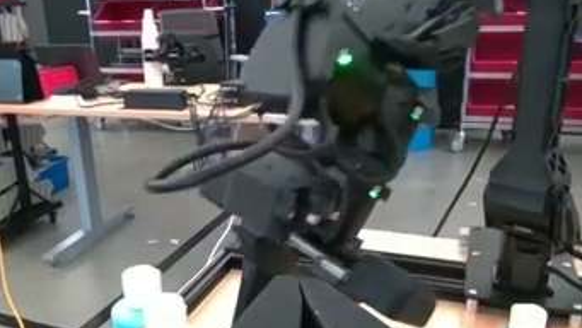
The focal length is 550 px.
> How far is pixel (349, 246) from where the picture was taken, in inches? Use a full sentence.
Pixel (349, 246) is at a depth of 15.1in.
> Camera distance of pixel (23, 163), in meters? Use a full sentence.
The z-distance from the camera to pixel (23, 163) is 2.921m.
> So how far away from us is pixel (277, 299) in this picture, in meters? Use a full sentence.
Relative to the camera, pixel (277, 299) sits at a depth of 0.091m.
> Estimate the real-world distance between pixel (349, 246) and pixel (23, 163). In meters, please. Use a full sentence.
Between pixel (349, 246) and pixel (23, 163), the distance is 2.952m.
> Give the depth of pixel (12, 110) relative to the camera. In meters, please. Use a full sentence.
Along the camera's viewing axis, pixel (12, 110) is 2.378m out.
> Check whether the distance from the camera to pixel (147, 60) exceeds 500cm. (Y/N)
N.
